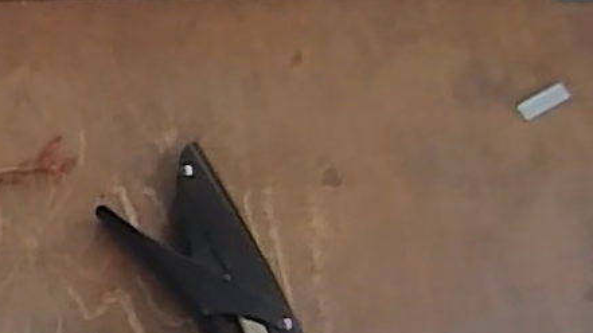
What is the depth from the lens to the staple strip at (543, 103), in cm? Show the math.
Opposite edges: (519, 114), (567, 88)
True span across the view ≈ 3.6 cm
Span in the image = sqrt((567 - 519)^2 + (114 - 88)^2) = 55 px
Focal length ≈ 890 px
Depth = focal length * true span / span in the image = 890 * 3.6 / 55 = 58.3 cm
